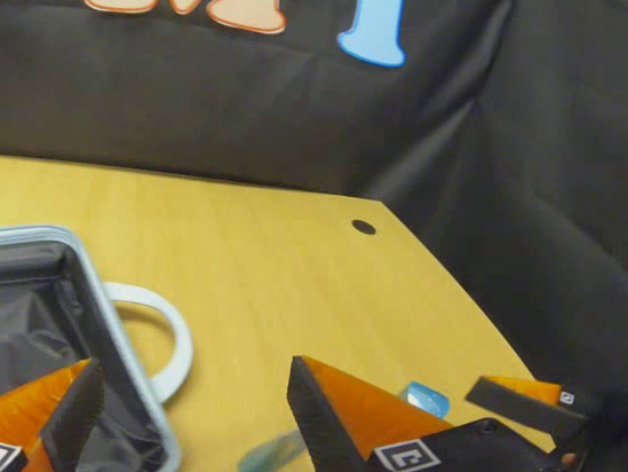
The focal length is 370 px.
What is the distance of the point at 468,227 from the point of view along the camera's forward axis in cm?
86.6

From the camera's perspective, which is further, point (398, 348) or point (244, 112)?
point (244, 112)

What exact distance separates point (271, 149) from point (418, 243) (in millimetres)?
383

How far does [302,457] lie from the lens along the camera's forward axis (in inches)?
11.17

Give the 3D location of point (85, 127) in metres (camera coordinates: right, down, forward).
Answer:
(-0.394, -0.221, 0.527)

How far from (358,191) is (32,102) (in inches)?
28.24

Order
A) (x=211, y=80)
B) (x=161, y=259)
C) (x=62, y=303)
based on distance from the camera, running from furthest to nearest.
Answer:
(x=211, y=80), (x=161, y=259), (x=62, y=303)

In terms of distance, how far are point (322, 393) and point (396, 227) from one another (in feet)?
2.355

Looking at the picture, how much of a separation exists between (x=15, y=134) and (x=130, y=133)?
8.99 inches

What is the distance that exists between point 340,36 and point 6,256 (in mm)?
687

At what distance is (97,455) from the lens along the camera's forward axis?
7.97 inches

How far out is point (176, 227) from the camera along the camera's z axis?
0.519 metres

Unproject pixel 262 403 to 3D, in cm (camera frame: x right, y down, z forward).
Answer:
(-3.8, 18.5, 32.1)

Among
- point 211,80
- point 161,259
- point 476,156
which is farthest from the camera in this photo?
point 476,156

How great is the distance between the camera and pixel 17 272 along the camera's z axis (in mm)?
283

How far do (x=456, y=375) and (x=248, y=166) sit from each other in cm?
55.9

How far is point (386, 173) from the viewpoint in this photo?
0.849 meters

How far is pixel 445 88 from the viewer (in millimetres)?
784

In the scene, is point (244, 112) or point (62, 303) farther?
point (244, 112)

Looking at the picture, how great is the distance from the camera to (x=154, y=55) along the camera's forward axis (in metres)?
0.502

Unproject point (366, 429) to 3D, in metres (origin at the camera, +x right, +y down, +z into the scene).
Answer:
(0.020, 0.063, 0.094)

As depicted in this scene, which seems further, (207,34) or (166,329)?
(207,34)

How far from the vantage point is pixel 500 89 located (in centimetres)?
75.8
